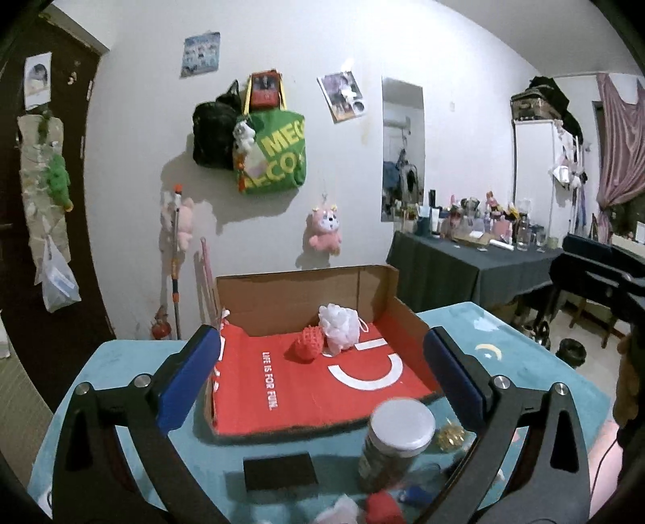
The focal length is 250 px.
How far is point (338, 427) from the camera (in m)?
0.26
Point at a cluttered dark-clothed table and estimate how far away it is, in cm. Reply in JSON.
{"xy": [456, 262], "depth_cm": 91.3}
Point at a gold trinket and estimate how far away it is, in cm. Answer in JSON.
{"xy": [450, 437], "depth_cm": 21.8}
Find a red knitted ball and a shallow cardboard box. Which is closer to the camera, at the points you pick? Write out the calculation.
Red knitted ball: at (308, 345), depth ≈ 39.5 cm
Shallow cardboard box: at (379, 290), depth ≈ 52.0 cm
Depths: 39.5 < 52.0
Closer: red knitted ball
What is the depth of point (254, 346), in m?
0.45
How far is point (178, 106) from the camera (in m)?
0.94
